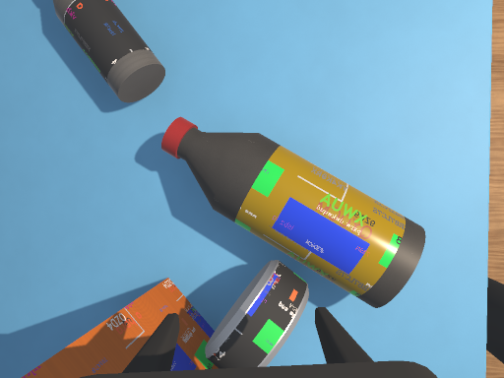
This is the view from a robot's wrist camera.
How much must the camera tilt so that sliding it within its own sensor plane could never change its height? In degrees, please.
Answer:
7°
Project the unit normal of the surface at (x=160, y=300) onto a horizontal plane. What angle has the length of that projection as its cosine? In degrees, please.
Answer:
0°
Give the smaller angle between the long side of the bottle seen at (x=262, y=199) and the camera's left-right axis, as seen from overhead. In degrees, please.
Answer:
31°
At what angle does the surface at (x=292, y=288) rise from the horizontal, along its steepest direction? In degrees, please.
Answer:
63°
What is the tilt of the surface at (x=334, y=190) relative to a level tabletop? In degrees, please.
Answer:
45°
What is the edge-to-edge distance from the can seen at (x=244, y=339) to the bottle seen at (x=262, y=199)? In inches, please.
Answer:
0.3 in
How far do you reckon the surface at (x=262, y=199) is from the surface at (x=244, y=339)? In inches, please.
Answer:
3.5 in
